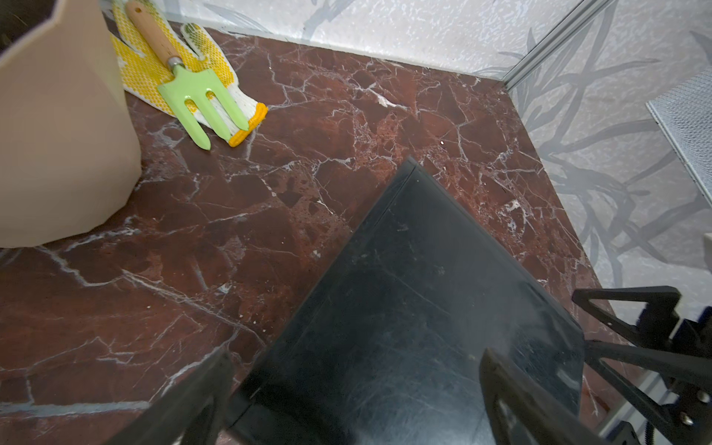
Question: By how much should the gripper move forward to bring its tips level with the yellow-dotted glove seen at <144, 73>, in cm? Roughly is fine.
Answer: 28 cm

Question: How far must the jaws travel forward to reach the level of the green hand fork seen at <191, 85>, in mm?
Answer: 286 mm

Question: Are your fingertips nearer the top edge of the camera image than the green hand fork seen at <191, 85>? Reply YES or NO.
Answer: NO

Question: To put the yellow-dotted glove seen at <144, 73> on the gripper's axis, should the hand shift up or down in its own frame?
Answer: Up

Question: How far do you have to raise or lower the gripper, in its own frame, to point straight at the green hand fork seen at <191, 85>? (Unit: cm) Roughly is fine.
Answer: Up by 9 cm

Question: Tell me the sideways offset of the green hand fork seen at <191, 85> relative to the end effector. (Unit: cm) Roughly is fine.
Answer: Left by 20 cm

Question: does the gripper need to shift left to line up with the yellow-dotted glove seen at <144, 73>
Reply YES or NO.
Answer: YES

